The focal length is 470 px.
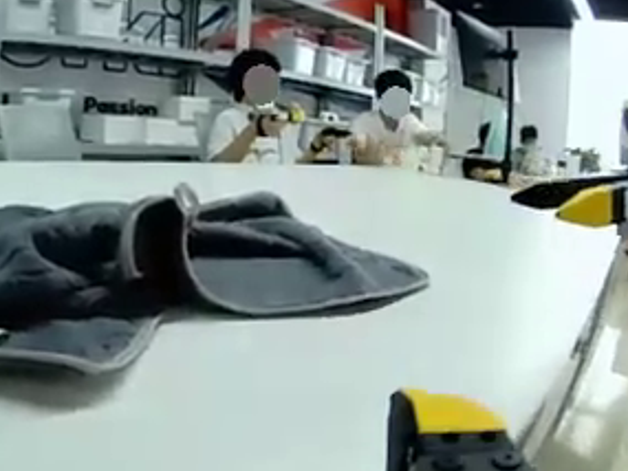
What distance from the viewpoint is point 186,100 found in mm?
2711

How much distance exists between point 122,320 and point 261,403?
0.12 metres

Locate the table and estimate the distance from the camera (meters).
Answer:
[181,381], 0.265 meters

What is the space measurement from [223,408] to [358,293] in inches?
8.25

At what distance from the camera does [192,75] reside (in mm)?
2985

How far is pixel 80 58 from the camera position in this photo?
2.32 metres

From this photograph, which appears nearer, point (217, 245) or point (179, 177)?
point (217, 245)

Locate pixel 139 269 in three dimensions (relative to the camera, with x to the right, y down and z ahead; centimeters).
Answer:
(-12.7, 2.7, 32.5)

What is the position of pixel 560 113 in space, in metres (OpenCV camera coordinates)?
(3.161, -1.331, 5.033)

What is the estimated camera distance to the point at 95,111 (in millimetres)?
2476

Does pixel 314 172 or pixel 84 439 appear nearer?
pixel 84 439

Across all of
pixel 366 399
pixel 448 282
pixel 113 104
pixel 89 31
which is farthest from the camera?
pixel 113 104

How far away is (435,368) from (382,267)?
0.21 m

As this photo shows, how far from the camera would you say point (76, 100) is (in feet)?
7.76

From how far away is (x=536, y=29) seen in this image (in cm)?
510.5

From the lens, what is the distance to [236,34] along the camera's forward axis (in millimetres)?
2858

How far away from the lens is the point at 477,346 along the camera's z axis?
371 mm

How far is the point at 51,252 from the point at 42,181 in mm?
639
